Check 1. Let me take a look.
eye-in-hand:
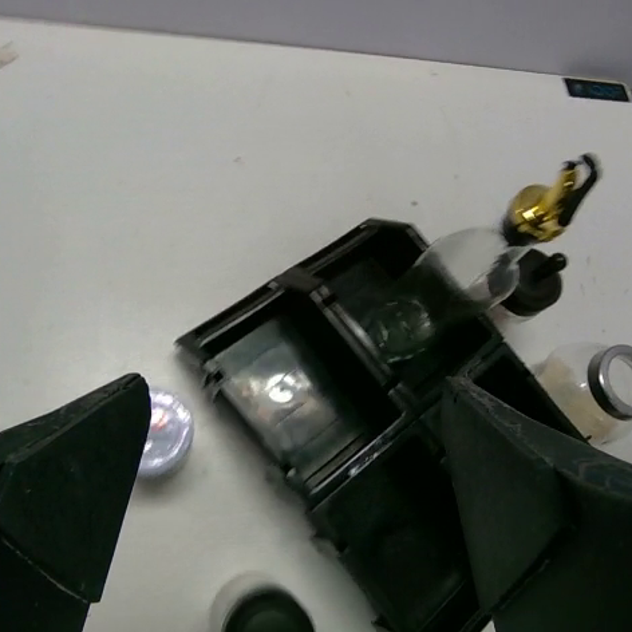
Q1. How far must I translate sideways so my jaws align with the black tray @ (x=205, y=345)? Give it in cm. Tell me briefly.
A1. Close to 9 cm left.

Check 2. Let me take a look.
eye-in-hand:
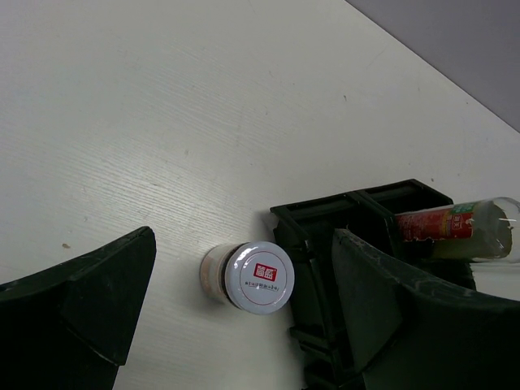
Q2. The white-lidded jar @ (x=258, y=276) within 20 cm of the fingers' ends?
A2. Yes.

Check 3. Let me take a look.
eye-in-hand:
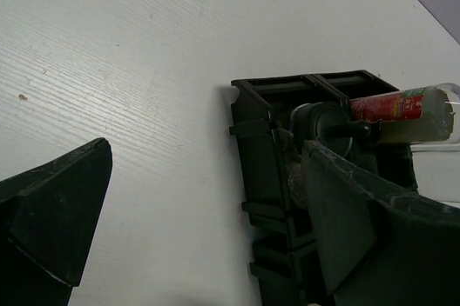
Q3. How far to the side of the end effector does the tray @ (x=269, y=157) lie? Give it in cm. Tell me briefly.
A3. That's 6 cm right.

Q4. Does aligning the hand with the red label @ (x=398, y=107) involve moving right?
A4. Yes.

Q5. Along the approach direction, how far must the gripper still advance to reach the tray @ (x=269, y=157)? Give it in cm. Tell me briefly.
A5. Approx. 10 cm.

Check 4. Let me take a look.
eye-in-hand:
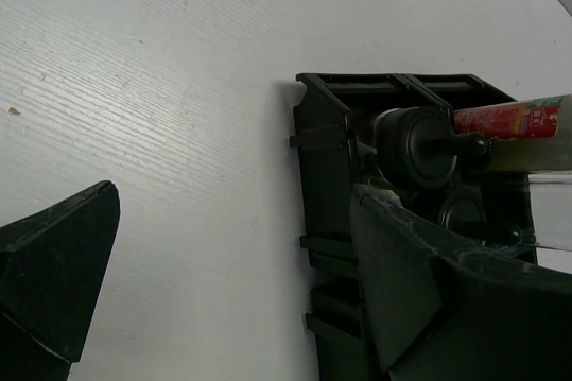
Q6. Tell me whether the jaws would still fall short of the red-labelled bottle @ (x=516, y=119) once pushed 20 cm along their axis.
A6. No.

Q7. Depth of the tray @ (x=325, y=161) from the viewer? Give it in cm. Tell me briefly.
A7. I'd say 33 cm.

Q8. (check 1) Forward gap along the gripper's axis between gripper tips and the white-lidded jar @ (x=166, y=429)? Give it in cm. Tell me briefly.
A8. Roughly 10 cm ahead of the tips.

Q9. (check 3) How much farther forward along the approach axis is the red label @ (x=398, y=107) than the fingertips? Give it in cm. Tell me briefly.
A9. About 15 cm along the axis.

